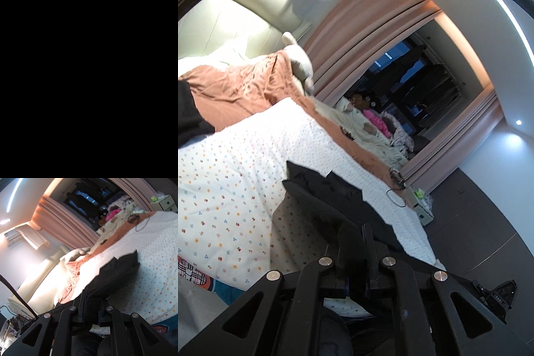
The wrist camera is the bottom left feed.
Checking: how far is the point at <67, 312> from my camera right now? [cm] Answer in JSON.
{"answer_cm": 7.0}
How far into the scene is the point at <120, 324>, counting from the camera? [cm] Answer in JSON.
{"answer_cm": 5.2}
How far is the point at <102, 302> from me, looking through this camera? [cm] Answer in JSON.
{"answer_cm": 9.1}
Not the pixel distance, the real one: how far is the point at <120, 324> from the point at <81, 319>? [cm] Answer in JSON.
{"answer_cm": 3.4}
